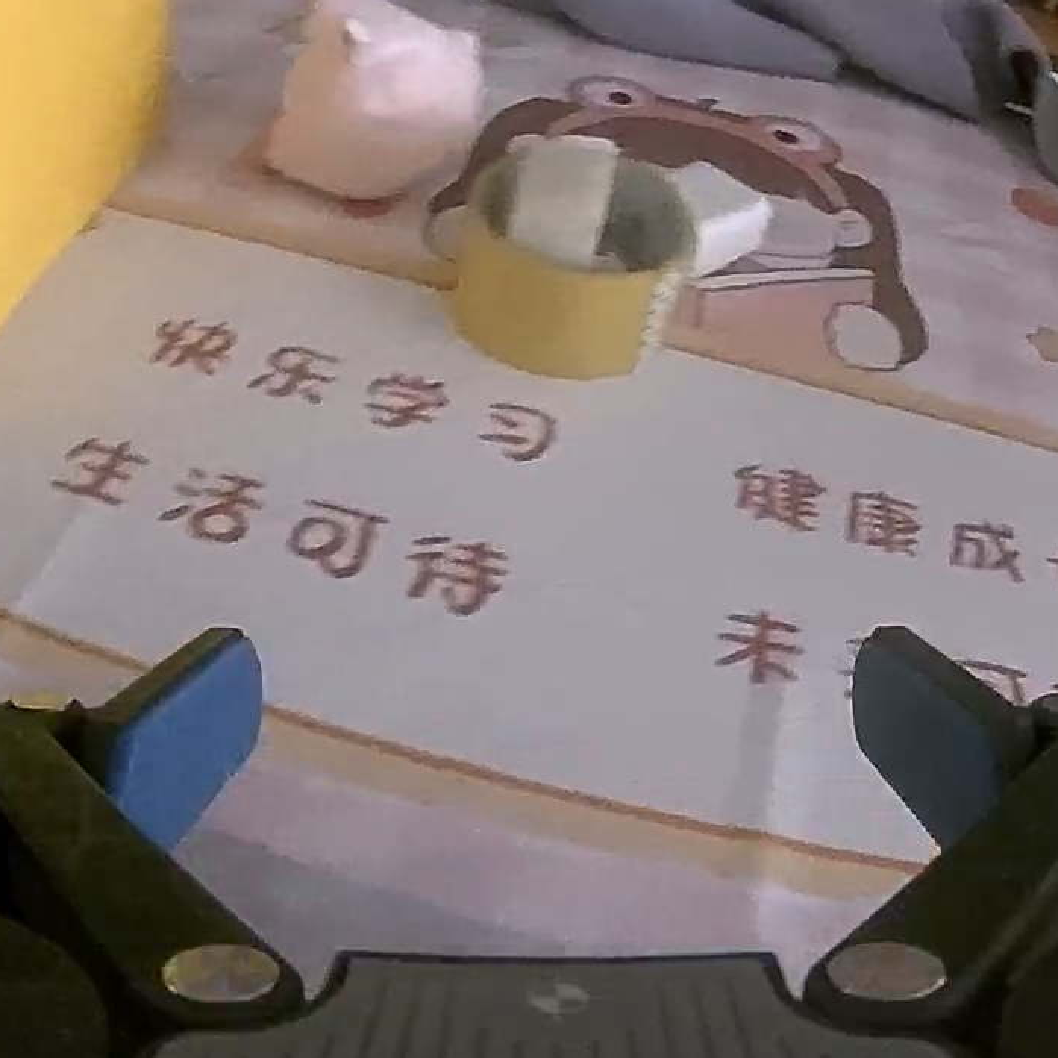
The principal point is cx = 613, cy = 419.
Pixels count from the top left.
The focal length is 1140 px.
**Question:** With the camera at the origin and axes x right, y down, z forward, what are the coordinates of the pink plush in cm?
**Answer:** (-6.3, -10.7, 41.0)

